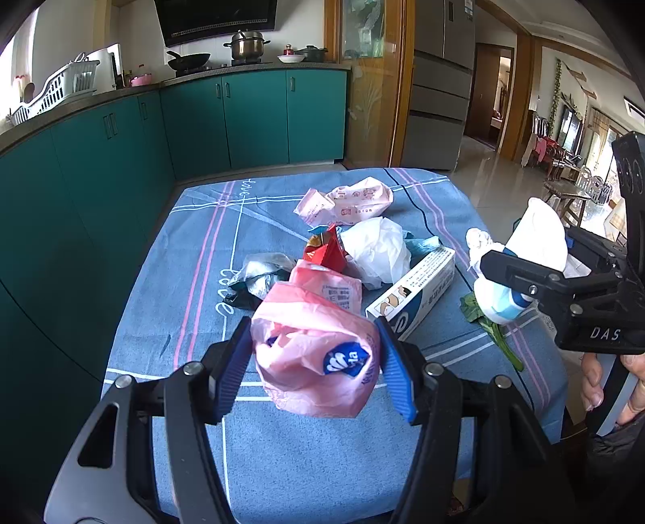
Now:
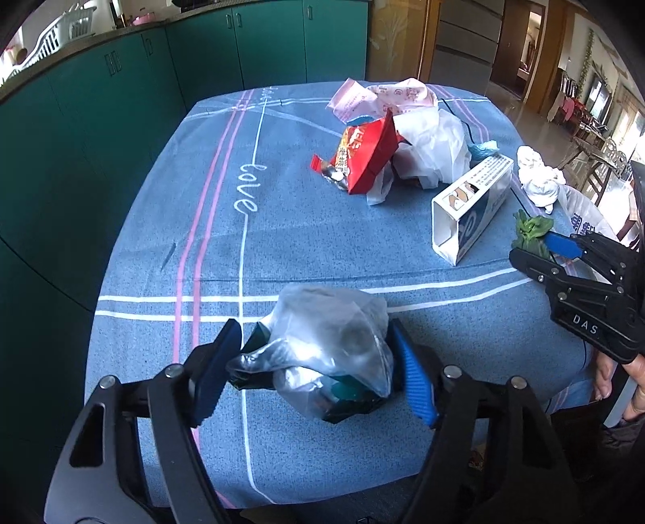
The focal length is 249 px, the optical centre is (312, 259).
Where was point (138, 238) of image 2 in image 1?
[138, 325]
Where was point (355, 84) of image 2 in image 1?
[316, 194]
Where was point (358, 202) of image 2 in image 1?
hidden
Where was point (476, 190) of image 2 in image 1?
[408, 293]
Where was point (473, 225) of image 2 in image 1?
[406, 322]
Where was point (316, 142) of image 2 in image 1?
[283, 247]
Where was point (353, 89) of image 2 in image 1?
[314, 198]
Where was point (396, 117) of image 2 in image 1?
[345, 231]
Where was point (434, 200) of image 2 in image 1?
[368, 309]
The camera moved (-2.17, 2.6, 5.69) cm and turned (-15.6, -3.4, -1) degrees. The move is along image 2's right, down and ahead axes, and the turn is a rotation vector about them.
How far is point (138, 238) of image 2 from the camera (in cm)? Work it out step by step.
Match in image 1: (138, 325)
Lens distortion: too large to triangulate
Estimated depth ≈ 18.3 cm
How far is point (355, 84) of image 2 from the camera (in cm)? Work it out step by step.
Match in image 1: (316, 194)
Lens distortion: too large to triangulate
Estimated depth ≈ 21.3 cm
